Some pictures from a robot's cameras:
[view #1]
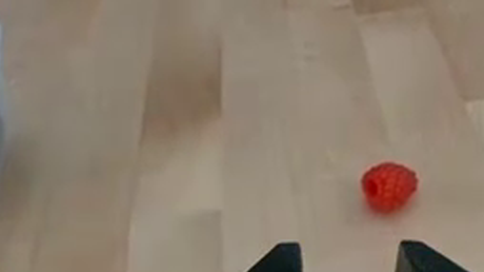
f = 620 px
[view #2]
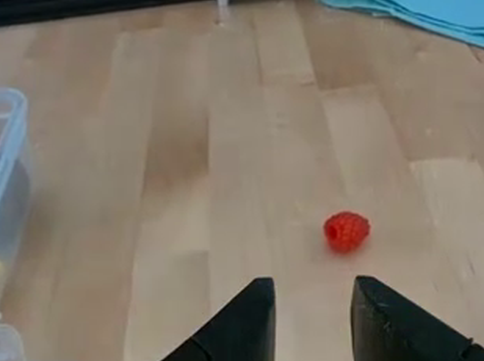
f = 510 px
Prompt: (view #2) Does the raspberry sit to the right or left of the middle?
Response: Right.

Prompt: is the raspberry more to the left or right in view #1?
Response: Right.

